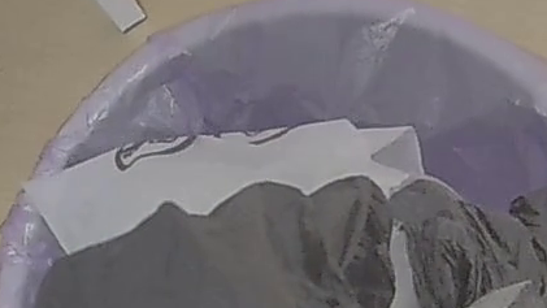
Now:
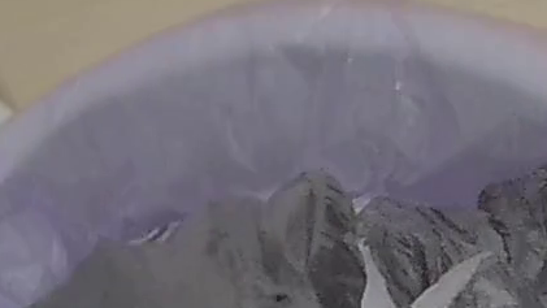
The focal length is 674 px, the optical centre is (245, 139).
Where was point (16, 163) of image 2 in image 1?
[188, 46]
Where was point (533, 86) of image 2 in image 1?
[510, 80]
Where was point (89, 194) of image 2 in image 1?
[226, 76]
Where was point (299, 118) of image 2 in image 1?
[370, 63]
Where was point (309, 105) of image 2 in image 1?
[378, 57]
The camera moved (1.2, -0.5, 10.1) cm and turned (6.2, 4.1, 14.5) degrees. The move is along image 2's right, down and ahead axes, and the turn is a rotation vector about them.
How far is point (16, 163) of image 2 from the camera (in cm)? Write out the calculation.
Match in image 1: (188, 46)
Lens distortion: too large to triangulate
Estimated depth ≈ 16.7 cm
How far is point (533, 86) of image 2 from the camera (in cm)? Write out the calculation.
Match in image 1: (510, 80)
Lens distortion: too large to triangulate
Estimated depth ≈ 13.5 cm
